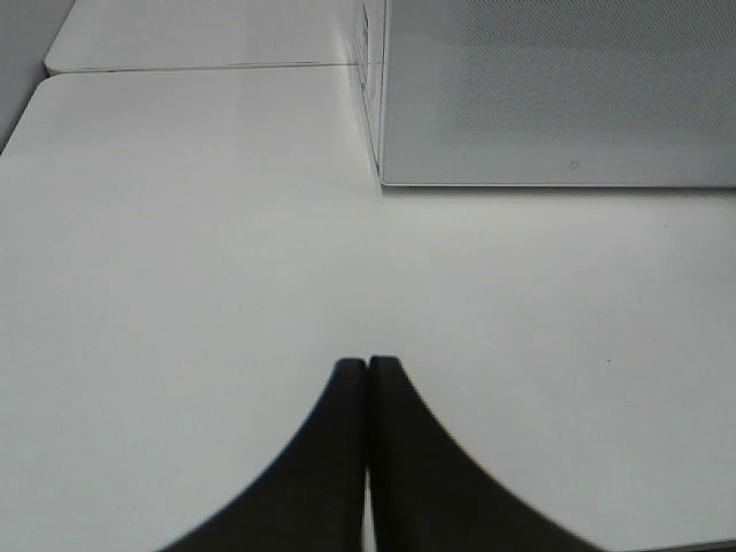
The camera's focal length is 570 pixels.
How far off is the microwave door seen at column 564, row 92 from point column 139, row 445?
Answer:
40.2cm
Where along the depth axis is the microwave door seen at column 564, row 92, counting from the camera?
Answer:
45.6cm
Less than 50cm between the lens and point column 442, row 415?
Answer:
yes
